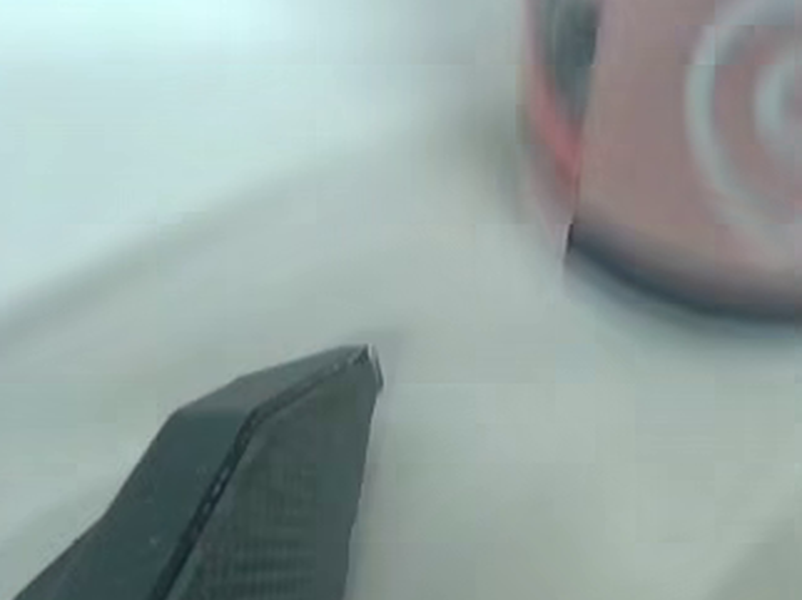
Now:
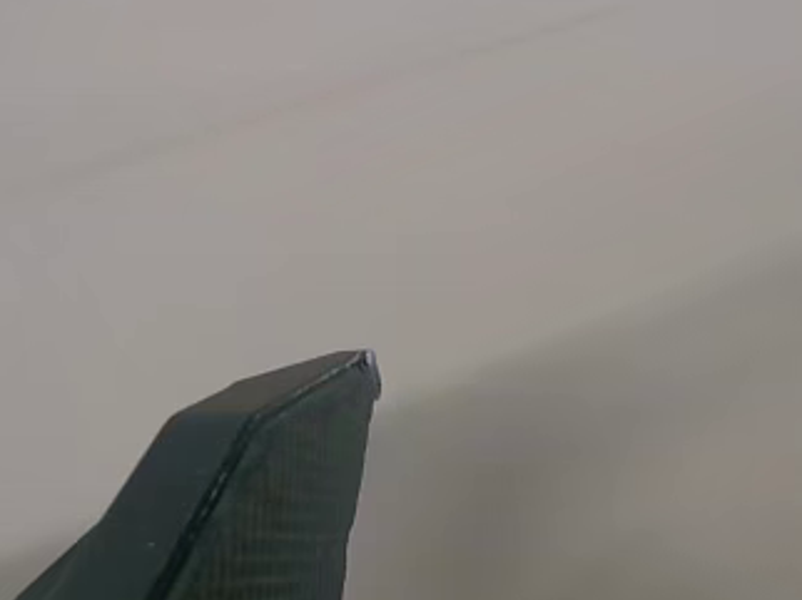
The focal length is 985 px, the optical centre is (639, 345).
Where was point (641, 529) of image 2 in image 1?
[284, 285]
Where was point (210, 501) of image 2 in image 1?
on the gripper
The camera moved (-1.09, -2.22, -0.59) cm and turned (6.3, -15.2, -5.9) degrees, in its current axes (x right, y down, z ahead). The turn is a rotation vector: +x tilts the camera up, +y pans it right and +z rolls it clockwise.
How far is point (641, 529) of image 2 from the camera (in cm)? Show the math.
In image 1: (284, 285)
Lens distortion: small
Without the rotation = (284, 285) rotated by (-6.3, 15.2, 5.9) degrees = (562, 373)
Disparity in y = 373 - 529 = -156 px
Pixels from centre = 373 - 345 = 28 px
Depth = (focal length * move down - pixels from centre * move ahead) / disparity = (985 * (-2.22) - 28 * (-0.59)) / (-156) = (-2186.7 - (-16.52)) / (-156) = -2170.18 / (-156) = 13.9 cm
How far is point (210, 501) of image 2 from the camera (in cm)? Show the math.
In image 1: it moves with the camera, so can't triangulate
Estimated depth ≈ 6.6 cm
